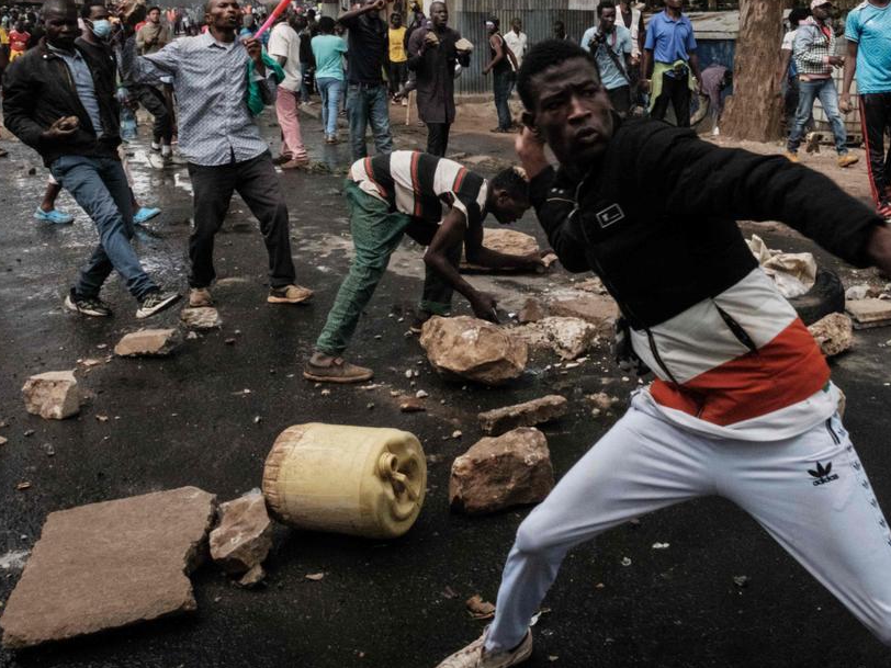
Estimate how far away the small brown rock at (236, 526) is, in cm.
343.6
